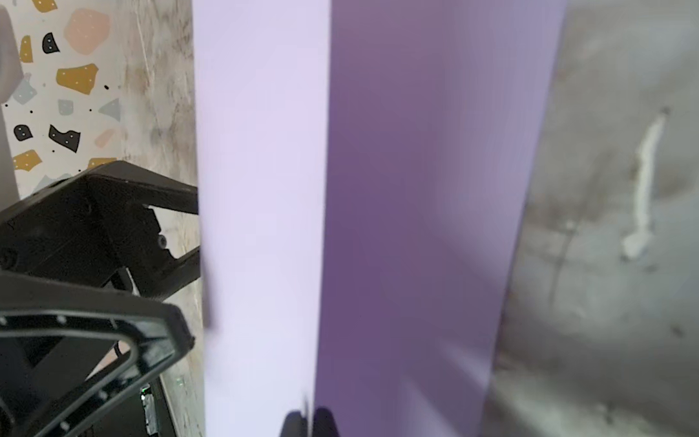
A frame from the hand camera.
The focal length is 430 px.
the spot at (452, 262) distance from lens: 92 millimetres
the spot at (24, 400) vs the spot at (486, 97) nearer camera: the spot at (486, 97)
Euclidean distance the spot at (486, 97) to the spot at (77, 99): 664 millimetres
nearer item, the spot at (620, 165) vs the spot at (77, 99): the spot at (620, 165)
